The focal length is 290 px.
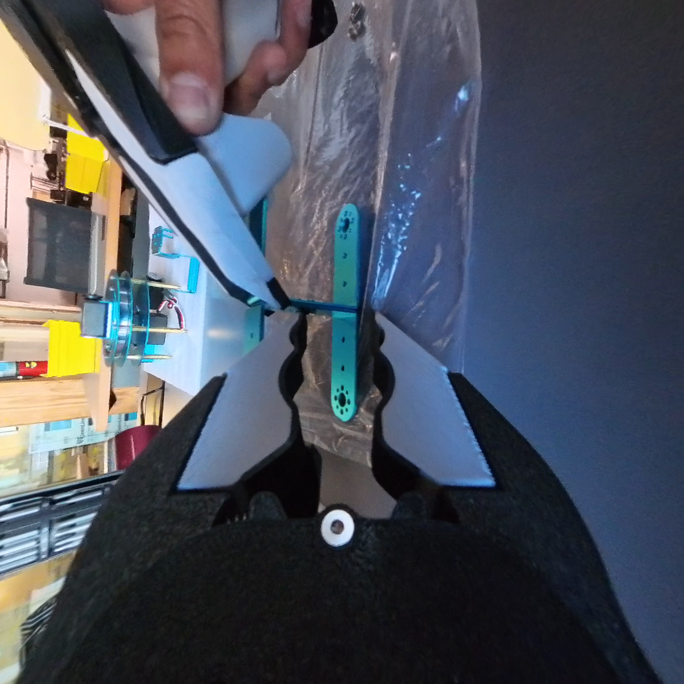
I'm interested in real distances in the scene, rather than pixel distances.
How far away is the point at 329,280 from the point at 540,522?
0.16 metres

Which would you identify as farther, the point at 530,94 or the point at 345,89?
the point at 345,89

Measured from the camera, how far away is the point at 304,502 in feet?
0.63

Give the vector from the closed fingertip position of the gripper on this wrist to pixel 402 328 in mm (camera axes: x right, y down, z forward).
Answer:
(31, 8, -5)

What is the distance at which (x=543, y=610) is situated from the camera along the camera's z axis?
0.139 ft

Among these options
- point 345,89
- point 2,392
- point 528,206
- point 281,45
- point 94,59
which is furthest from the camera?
point 2,392

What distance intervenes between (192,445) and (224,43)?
0.16 m

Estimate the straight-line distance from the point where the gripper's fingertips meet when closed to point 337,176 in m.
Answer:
0.10

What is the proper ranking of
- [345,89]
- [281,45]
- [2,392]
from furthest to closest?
[2,392] > [345,89] > [281,45]

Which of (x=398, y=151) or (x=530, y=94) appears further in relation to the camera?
(x=398, y=151)

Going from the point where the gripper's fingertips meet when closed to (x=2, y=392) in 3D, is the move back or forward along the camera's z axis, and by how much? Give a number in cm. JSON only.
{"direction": "forward", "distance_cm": 159.6}

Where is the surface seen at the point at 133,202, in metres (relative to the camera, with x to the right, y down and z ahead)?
(-0.798, -0.534, 1.095)

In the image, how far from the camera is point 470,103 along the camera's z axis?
126 mm

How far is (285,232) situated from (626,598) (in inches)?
9.89

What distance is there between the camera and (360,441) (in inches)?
6.48

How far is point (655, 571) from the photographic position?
84 mm

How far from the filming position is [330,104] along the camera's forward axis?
19.1 cm

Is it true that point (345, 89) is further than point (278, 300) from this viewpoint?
Yes

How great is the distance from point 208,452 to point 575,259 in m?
0.13

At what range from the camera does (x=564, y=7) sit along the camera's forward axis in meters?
0.10

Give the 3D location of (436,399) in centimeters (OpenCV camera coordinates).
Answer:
(2.8, 1.7, 8.4)

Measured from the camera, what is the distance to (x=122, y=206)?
1088 mm

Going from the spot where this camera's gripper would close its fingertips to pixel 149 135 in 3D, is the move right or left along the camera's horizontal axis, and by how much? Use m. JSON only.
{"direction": "left", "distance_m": 0.061}

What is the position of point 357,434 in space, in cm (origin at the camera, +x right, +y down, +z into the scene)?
(0.9, 5.4, 16.7)

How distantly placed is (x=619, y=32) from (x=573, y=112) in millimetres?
23

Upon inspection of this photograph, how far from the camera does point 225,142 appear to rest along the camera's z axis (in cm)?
11.3

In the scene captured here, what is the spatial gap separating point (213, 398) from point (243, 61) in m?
0.15
